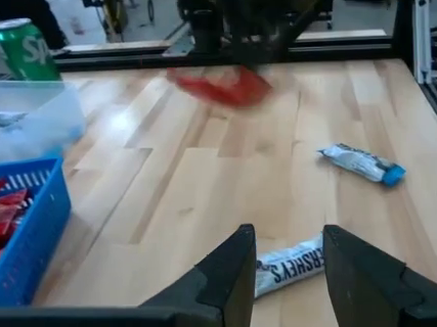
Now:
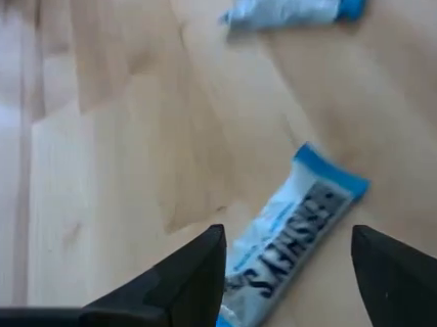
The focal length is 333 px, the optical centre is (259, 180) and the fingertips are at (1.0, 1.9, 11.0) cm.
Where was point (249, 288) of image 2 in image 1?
[269, 273]
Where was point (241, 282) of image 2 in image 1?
[267, 268]
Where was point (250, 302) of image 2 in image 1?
[267, 280]
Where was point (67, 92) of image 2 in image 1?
[214, 141]
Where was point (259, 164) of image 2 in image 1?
[302, 226]
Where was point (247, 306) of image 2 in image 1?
[264, 280]
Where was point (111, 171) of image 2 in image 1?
[221, 192]
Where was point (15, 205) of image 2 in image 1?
[159, 182]
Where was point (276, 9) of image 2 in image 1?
[351, 161]
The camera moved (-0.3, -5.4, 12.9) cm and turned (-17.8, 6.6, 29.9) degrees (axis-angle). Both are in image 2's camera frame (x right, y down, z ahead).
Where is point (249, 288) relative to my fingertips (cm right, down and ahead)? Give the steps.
Same point in image 1: (269, 273)
Lens distortion: small
With the camera's turn undone = (269, 273) rotated by (17.8, -6.6, -29.9) degrees = (250, 165)
Disparity in y = 165 - 288 = -123 px
Pixels from centre = 165 - 180 = -15 px
Depth = (focal length × move down - pixels from centre × move ahead) / disparity = (333 × (-5.4) - (-15) × 12.9) / (-123) = (-1798.2 - (-193.5)) / (-123) = -1604.7 / (-123) = 13.0 cm
Right of the camera = (x - centre x) × depth / focal length = (249 - 259) × 13.0 / 333 = -0.4 cm
Down from the camera = (y - centre y) × depth / focal length = (288 - 180) × 13.0 / 333 = 4.2 cm
Offset = (right, down, depth) - fingertips = (-0.4, 4.2, 13.0) - (1.0, 1.9, 11.0) = (-1.4, 2.3, 2.0) cm
Between the fingers? no
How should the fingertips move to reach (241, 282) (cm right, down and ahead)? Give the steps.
Same point in image 1: (267, 268)
Lens distortion: small
With the camera's turn undone = (267, 268) rotated by (17.8, -6.6, -29.9) degrees = (246, 162)
Disparity in y = 162 - 282 = -120 px
Pixels from centre = 162 - 180 = -18 px
Depth = (focal length × move down - pixels from centre × move ahead) / disparity = (333 × (-5.4) - (-18) × 12.9) / (-120) = (-1798.2 - (-232.2)) / (-120) = -1566 / (-120) = 13.1 cm
Right of the camera = (x - centre x) × depth / focal length = (241 - 259) × 13.1 / 333 = -0.7 cm
Down from the camera = (y - centre y) × depth / focal length = (282 - 180) × 13.1 / 333 = 4.0 cm
Offset = (right, down, depth) - fingertips = (-0.7, 4.0, 13.1) - (1.0, 1.9, 11.0) = (-1.7, 2.1, 2.1) cm
Between the fingers? no
